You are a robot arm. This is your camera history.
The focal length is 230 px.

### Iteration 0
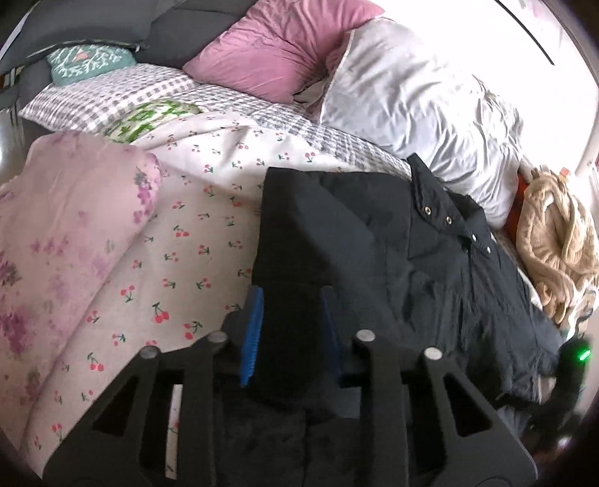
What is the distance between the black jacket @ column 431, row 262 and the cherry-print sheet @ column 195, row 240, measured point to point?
268 mm
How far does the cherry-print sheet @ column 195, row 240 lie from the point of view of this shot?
205 mm

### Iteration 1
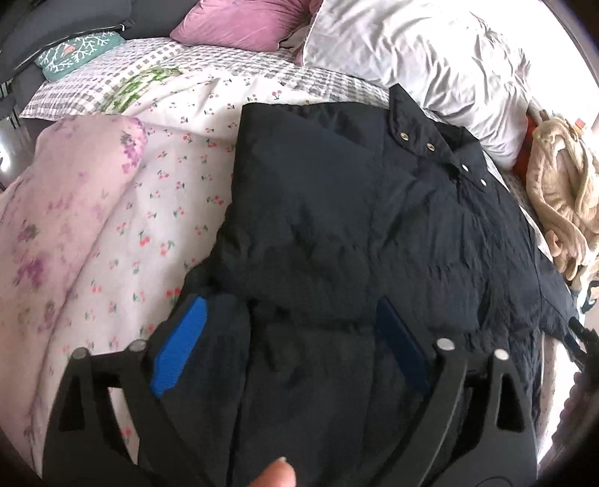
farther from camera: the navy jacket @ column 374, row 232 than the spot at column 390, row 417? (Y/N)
Y
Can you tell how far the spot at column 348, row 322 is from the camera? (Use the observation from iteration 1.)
189 mm
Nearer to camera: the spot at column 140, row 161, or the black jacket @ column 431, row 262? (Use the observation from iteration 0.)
The spot at column 140, row 161
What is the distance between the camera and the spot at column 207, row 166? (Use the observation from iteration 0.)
235 mm
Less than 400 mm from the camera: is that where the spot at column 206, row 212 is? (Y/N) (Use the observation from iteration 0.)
Y
